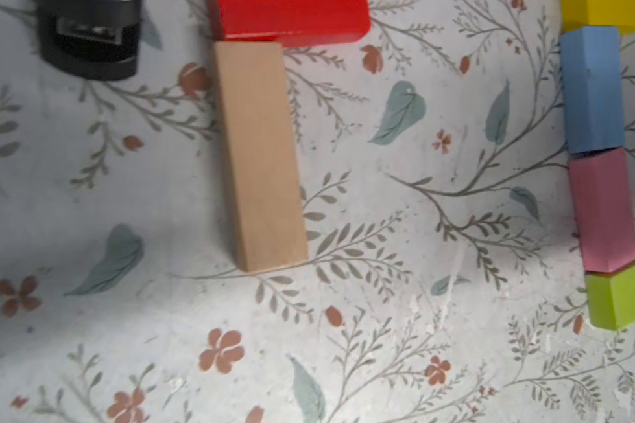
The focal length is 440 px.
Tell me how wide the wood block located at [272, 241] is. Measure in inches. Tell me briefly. Around 1.0 inches, I'd say.
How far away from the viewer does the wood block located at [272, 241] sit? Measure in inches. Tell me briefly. Looks like 6.1 inches.
